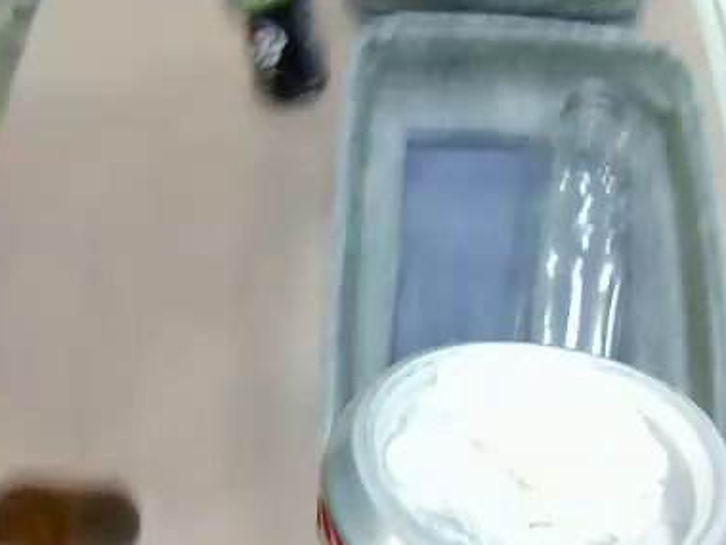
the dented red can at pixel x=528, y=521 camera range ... 0.084 m
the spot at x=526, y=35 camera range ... 0.421 m
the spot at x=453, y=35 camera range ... 0.426 m
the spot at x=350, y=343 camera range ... 0.390 m
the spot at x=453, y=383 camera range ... 0.104 m
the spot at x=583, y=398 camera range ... 0.102 m
